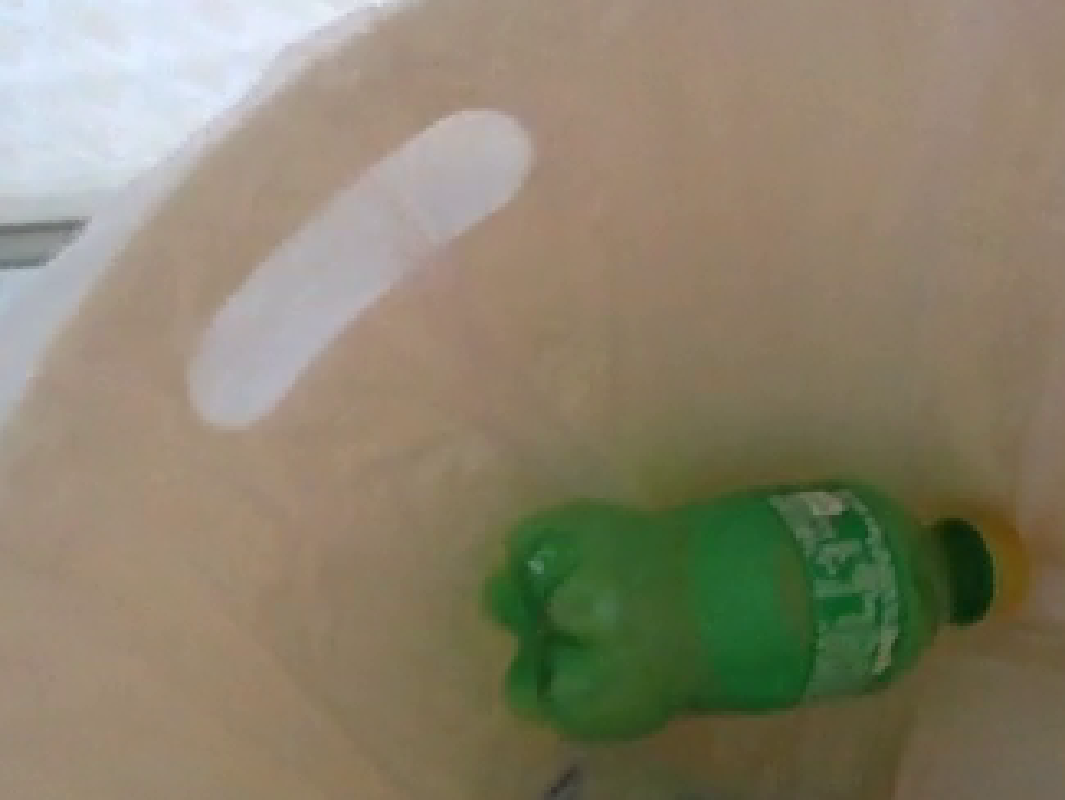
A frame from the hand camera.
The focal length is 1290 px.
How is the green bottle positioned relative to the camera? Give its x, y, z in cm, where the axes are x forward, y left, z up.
[32.6, -5.1, -4.6]
